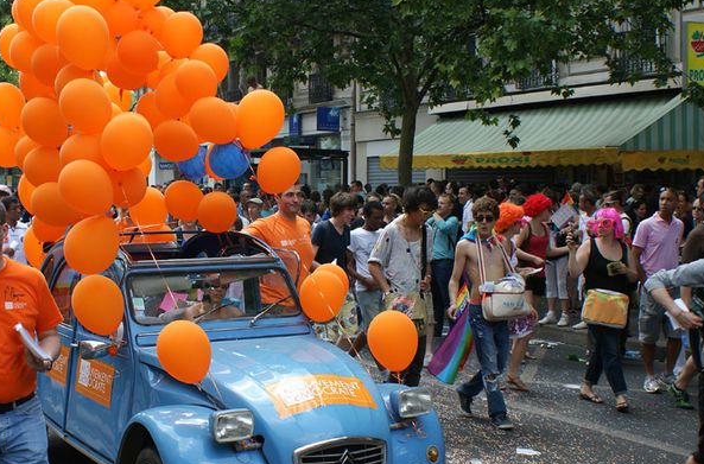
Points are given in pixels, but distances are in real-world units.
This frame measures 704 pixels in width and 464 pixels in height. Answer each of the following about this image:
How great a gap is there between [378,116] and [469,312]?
833 inches

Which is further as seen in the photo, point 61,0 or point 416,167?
point 416,167

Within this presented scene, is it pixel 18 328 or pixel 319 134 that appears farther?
pixel 319 134

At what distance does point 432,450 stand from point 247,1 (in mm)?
12823

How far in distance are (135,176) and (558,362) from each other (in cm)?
676

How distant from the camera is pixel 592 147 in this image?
18602 millimetres

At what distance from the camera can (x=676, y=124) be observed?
18.8 meters

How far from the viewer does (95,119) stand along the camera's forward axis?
203 inches

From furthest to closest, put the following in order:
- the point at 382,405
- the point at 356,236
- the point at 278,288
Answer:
the point at 356,236 → the point at 278,288 → the point at 382,405

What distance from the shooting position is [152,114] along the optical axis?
20.0 ft

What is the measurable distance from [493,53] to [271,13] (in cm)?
389

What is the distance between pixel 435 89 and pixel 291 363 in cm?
1267

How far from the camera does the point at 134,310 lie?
18.4 feet

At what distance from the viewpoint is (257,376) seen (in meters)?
4.99

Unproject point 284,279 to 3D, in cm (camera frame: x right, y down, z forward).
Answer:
(-43, 30, 610)

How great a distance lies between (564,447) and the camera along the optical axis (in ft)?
24.0

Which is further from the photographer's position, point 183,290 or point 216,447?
point 183,290

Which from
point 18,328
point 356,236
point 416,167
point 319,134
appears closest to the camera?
point 18,328

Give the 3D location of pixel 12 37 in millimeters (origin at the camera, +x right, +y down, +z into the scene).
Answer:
(-2291, -1316, 6306)

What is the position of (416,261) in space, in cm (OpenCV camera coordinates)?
(56, 26, 850)

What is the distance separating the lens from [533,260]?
920cm

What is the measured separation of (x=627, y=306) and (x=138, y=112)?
4692mm

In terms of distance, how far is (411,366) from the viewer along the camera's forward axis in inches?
323
